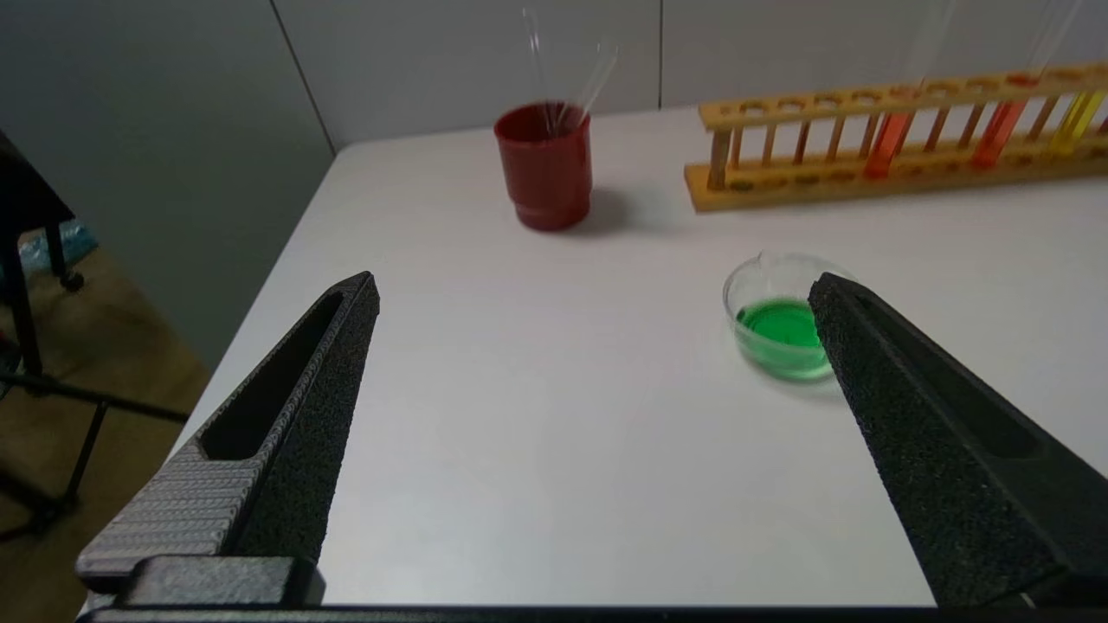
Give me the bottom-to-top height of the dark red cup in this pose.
8.9 cm.
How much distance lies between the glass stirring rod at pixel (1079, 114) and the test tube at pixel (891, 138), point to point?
15.3 cm.
